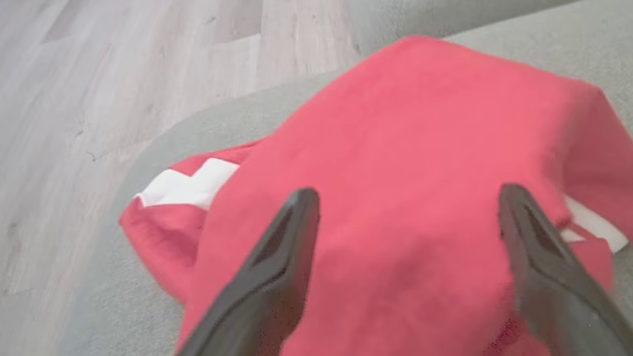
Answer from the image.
> What is the direct line distance between the wooden floor at (42,38) and the garment at (416,178), in centimeters? Round it.
175 cm.
> Quick sanity check: the wooden floor at (42,38) more than 80 cm out from the camera? True or false?
True.
> Seen from the camera, which is farther off, the surface at (600,320) or the garment at (416,178)?
The garment at (416,178).
> Along the viewing direction, how far away is the surface at (494,125), in centimeters? Round it.
13 cm.
> What's the distance from my viewpoint to the surface at (535,111), in centimeters? Round it.
12 cm.
> The surface at (277,186): less than 9 cm from camera? True or false?
False.
> Between the surface at (365,227) and the surface at (607,127), which is nearer the lens?
The surface at (365,227).
